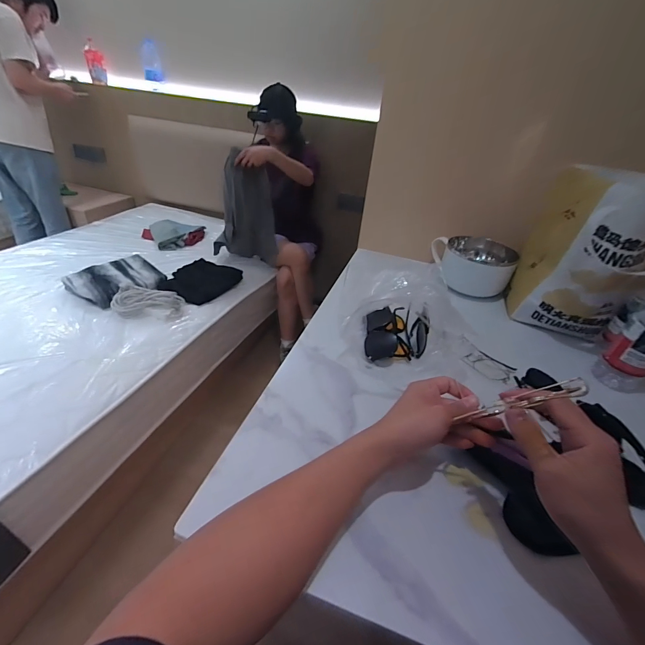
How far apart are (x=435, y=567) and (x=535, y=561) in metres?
0.102

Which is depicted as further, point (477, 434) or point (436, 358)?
point (436, 358)

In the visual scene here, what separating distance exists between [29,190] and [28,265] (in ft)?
2.677

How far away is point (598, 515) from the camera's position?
262 millimetres

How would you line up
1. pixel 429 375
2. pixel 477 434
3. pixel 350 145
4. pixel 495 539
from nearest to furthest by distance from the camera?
pixel 495 539
pixel 477 434
pixel 429 375
pixel 350 145

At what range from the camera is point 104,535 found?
1.095 meters

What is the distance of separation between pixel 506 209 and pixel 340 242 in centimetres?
130.4

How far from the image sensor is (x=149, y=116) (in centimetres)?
211.7

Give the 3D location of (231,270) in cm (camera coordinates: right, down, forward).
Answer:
(-42.5, -24.0, 156.3)

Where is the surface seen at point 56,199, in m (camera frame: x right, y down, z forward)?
(-1.649, -0.762, 2.077)

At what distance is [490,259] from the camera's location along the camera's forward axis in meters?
0.794

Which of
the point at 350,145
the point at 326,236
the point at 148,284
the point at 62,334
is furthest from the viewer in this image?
the point at 326,236

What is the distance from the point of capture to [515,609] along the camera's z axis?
0.987 ft

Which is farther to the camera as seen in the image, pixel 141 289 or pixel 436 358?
pixel 141 289

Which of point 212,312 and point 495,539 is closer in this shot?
point 495,539

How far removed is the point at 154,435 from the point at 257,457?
1.131m

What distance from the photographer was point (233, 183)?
141.2cm

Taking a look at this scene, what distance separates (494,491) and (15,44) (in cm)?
271.7

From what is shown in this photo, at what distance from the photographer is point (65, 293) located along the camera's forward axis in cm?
131.9

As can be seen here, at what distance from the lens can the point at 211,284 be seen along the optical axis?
1.406 metres

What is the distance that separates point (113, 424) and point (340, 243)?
147.1 centimetres

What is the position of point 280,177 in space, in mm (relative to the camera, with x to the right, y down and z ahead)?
(-216, -741, 1713)

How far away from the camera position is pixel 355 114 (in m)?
1.514
